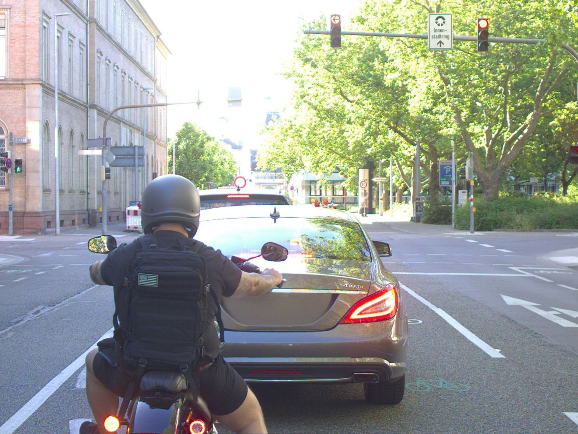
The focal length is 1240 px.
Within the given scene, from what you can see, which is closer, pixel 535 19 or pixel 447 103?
pixel 535 19

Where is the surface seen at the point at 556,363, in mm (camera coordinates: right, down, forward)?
(2478, 1341, 11466)

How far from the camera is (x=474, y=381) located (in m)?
10.3

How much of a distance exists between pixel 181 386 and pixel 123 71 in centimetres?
6412

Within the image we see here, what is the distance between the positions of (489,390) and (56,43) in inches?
1693

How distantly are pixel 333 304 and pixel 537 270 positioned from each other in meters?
19.1

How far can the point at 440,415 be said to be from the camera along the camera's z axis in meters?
8.70

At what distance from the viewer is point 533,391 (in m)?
9.77

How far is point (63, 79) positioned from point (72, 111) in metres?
2.33

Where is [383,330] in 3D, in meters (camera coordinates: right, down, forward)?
(0.61, 0.73, 7.97)

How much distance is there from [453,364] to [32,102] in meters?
39.1

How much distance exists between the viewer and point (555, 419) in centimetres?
860

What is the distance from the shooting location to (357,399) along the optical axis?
9.12m

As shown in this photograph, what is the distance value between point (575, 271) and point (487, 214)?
95.8 ft

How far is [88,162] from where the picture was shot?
57215mm

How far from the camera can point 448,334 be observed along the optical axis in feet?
45.1

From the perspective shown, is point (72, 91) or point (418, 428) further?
point (72, 91)

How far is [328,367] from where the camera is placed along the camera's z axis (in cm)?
782

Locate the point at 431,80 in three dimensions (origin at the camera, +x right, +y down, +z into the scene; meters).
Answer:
(6.66, -6.33, 57.95)

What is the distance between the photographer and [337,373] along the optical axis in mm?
7879

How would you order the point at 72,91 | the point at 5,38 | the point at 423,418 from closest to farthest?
the point at 423,418 < the point at 5,38 < the point at 72,91

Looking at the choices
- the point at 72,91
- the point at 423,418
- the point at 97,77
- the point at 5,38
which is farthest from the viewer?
the point at 97,77

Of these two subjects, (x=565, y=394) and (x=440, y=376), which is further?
(x=440, y=376)
